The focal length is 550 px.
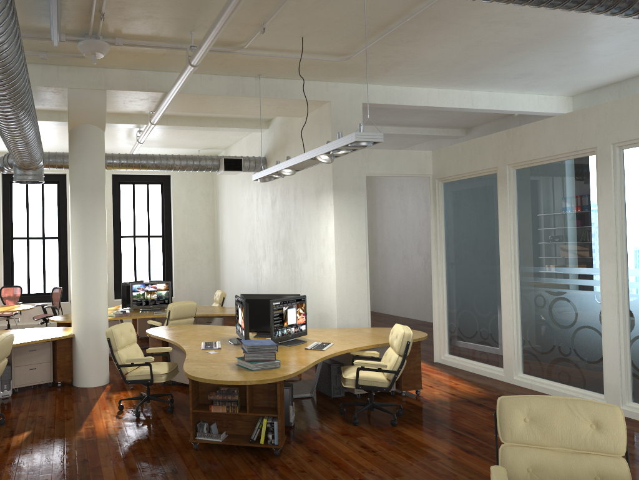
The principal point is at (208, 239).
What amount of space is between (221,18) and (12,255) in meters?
10.6

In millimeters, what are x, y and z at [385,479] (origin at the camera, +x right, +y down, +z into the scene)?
(1435, 1936, 4488)

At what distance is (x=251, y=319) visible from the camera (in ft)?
23.9

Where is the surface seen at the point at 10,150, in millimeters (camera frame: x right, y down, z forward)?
(-2874, -1286, 8005)

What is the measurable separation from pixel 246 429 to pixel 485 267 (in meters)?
4.71

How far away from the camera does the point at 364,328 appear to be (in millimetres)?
7783

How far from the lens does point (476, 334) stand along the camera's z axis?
818cm

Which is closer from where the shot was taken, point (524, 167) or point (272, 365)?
point (272, 365)

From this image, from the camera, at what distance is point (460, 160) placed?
8.34 m

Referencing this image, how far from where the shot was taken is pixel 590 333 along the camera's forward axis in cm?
641

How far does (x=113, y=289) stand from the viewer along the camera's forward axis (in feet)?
47.4

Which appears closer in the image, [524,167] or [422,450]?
[422,450]

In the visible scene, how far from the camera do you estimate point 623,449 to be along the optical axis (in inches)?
115

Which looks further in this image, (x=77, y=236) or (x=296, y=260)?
(x=296, y=260)

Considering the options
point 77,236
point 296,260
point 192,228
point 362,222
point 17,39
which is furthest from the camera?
point 192,228

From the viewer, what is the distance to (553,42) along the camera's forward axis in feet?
23.2

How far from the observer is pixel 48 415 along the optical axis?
645cm

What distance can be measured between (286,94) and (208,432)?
17.0 ft

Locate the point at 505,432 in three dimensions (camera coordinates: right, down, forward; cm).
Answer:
(168, 109, 314)

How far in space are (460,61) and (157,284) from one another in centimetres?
639

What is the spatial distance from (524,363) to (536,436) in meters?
4.91

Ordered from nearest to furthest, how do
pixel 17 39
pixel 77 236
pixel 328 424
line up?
pixel 17 39 < pixel 328 424 < pixel 77 236

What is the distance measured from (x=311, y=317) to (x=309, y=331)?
1.74 m
